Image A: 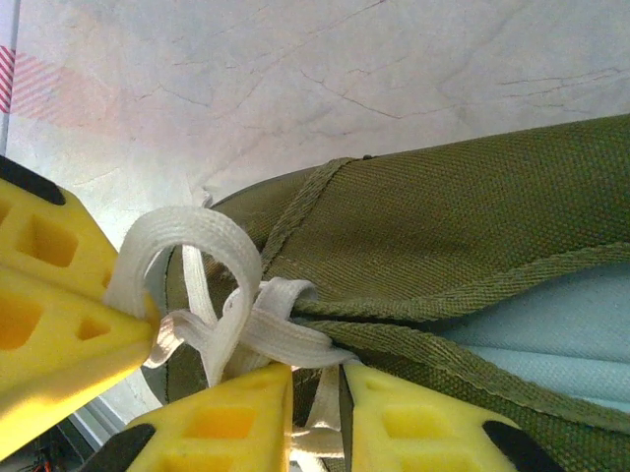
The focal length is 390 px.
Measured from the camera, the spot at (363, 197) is 4 inches away.
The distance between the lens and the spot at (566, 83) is 5 inches.
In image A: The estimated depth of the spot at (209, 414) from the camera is 3 inches.
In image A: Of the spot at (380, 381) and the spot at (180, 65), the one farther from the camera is the spot at (180, 65).
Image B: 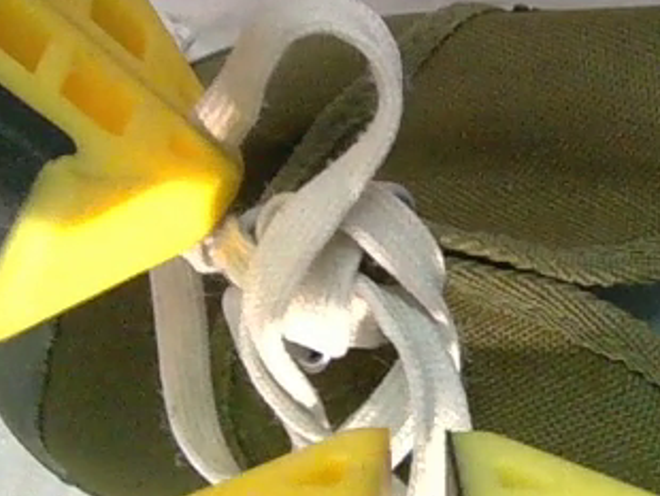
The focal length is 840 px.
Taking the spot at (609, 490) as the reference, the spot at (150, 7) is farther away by 2 inches.
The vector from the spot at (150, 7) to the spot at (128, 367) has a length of 3 inches.
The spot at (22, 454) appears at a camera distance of 10 inches.
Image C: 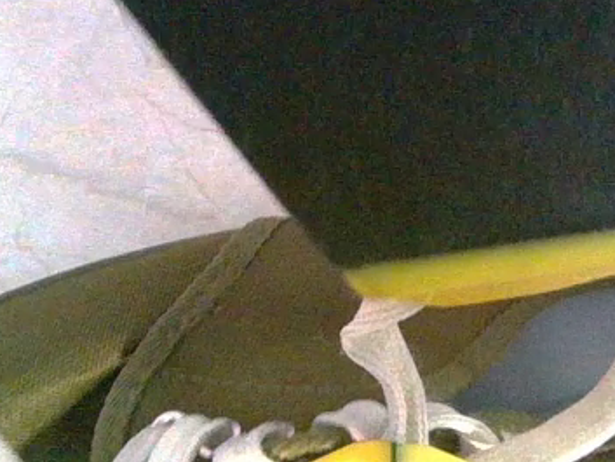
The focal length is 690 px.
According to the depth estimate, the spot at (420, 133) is 2 inches from the camera.
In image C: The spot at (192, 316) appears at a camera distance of 6 inches.
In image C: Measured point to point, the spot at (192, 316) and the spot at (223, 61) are 4 inches apart.
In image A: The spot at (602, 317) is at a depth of 4 inches.
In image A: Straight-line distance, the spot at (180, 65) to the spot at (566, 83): 9 inches.
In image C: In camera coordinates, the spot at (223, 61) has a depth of 2 inches.
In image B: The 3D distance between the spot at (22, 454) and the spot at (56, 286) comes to 6 inches.
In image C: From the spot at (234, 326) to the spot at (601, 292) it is 4 inches.
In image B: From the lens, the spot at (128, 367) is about 7 inches away.
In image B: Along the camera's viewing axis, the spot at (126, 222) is 4 inches out.
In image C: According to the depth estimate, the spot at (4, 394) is 6 inches from the camera.
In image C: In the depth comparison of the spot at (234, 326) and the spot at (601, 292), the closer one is the spot at (234, 326).
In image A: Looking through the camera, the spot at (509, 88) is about 5 inches away.
